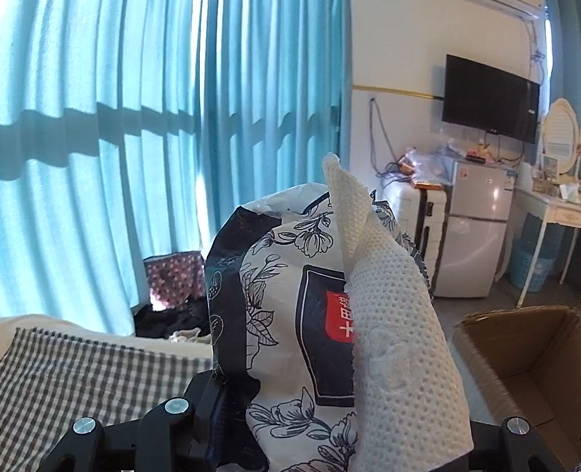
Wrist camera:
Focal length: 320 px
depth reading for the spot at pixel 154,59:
130 centimeters
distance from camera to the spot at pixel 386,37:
161 centimeters
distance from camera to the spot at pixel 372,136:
184 centimeters
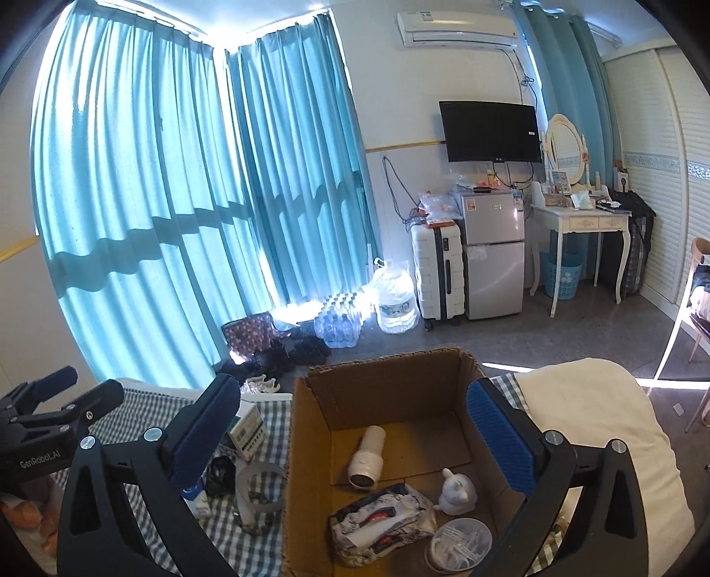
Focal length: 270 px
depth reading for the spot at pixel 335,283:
221 centimeters
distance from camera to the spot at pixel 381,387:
36 centimeters
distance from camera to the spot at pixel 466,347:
148 centimeters
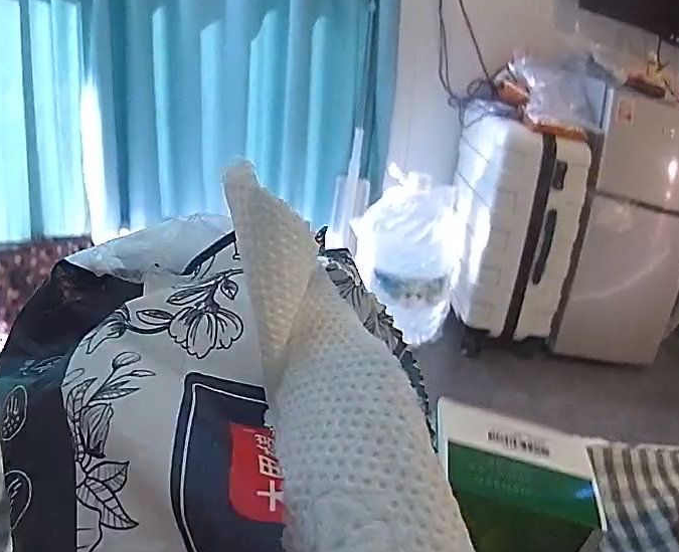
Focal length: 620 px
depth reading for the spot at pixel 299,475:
8 centimeters
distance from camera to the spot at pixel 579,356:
183 centimeters
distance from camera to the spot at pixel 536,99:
157 centimeters
